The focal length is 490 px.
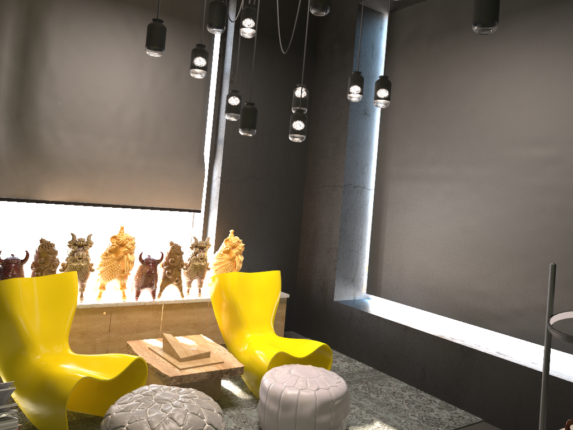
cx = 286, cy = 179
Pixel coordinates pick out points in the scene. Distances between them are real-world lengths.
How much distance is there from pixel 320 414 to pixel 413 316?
204cm

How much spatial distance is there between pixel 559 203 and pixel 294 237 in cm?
284

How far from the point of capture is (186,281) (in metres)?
4.66

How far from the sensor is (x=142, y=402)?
2.70 metres

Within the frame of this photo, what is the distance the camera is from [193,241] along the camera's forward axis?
5.51 m

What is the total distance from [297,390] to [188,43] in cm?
365

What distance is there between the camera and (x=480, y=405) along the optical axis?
375 cm

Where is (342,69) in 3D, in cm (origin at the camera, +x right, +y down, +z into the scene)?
(62, -121, 547)

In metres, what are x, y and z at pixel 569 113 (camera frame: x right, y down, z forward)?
(2.19, -0.51, 3.83)

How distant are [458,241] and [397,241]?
736 millimetres

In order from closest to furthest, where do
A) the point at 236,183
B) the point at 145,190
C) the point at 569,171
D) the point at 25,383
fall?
the point at 25,383, the point at 569,171, the point at 145,190, the point at 236,183

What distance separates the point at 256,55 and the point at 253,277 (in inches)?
97.8

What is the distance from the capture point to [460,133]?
15.2ft

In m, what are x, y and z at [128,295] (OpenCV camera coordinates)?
(-1.44, 1.06, 4.52)

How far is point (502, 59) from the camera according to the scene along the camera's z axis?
434 cm

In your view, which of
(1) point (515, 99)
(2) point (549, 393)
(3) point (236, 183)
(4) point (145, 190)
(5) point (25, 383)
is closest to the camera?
(5) point (25, 383)

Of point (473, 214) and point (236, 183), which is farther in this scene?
point (236, 183)

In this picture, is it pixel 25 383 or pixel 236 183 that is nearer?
pixel 25 383

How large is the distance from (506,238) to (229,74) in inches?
123

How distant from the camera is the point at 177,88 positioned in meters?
5.15

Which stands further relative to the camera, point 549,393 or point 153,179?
point 153,179

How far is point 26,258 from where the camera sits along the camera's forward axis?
148 inches

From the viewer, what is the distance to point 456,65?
4.74 meters
